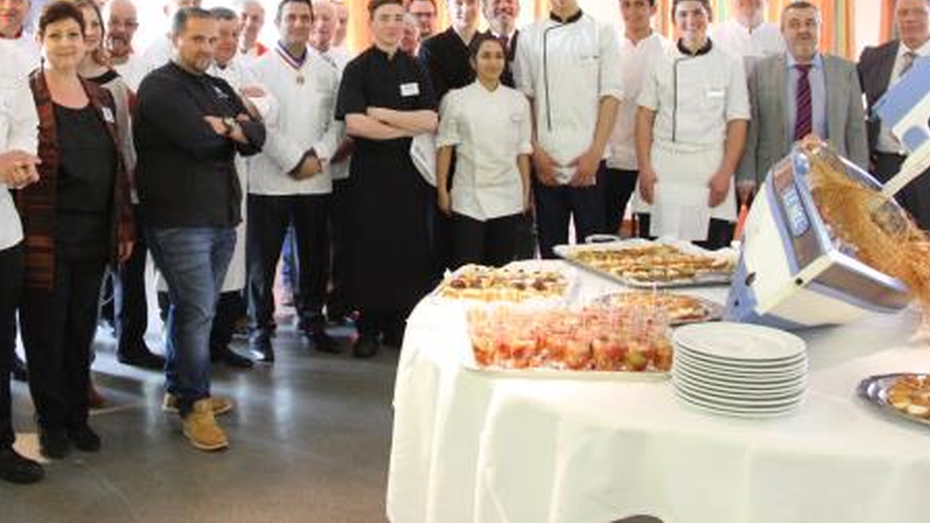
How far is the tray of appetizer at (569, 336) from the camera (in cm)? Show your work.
Edges: (467, 336), (670, 336)
Real size ~ 38.3 cm
Size in pixels = 670 - 467 = 203 px
Focal length ~ 1020 px
Depth = focal length * real size / size in pixels = 1020 * 38.3 / 203 = 192.4 cm
